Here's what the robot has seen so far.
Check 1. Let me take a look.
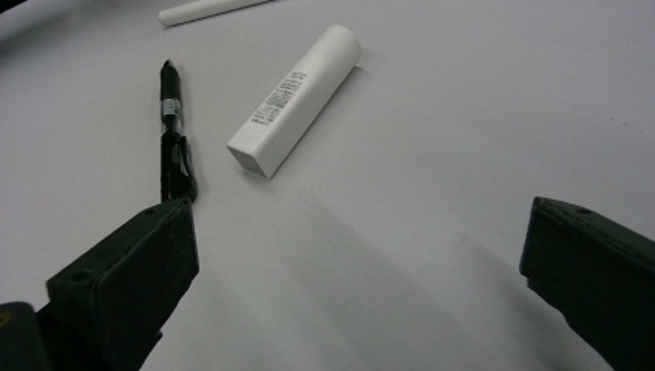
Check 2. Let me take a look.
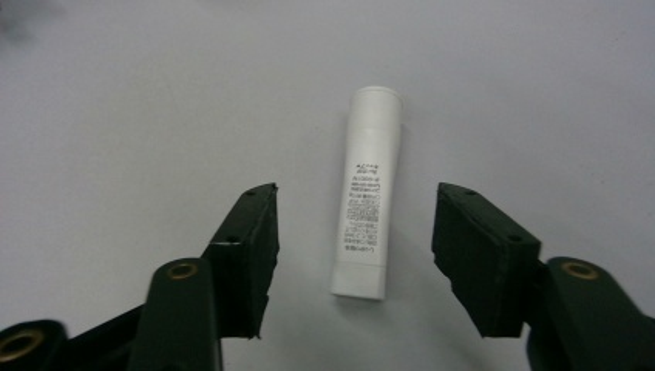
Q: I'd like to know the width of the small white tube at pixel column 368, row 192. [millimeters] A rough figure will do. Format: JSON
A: {"value_mm": 20}
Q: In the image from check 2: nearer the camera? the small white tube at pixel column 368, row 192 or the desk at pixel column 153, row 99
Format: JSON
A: {"value": "small white tube"}
